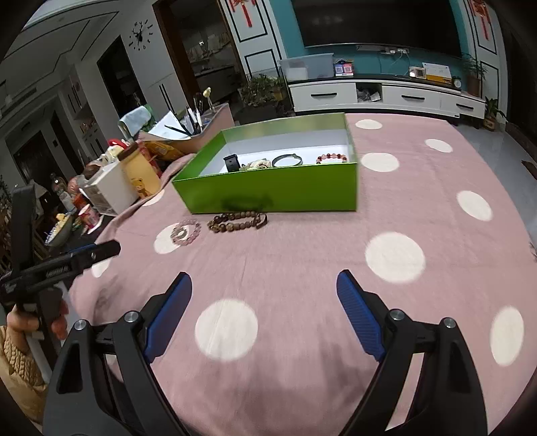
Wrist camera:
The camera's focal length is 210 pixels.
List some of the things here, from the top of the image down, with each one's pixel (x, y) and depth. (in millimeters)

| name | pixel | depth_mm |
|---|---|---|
| clear plastic storage bin | [316, 66] | 1417 |
| white TV cabinet | [399, 94] | 1280 |
| black plastic object | [232, 164] | 321 |
| yellow plastic jar | [140, 173] | 430 |
| green box | [327, 179] | 238 |
| white box | [109, 190] | 414 |
| brown wooden bead bracelet | [218, 224] | 318 |

